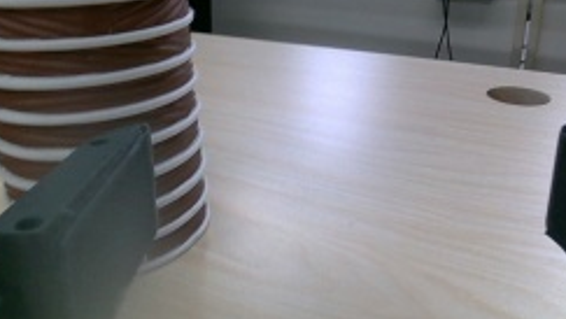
Prompt: Guess how far point column 480, row 157 is from the lens. Give it in cm.
Response: 30.6

Prompt: Please report the distance between the lens and point column 415, row 257. Give it in cm.
Response: 22.0

Prompt: Pick the nearer of point column 392, row 103 and point column 250, row 31.
Response: point column 392, row 103

Prompt: camera to point column 103, row 168 distance pls
Give it in cm.
Response: 8.3

Prompt: I need to know which is nearer the camera, point column 66, row 310 or point column 485, row 257.
Response: point column 66, row 310

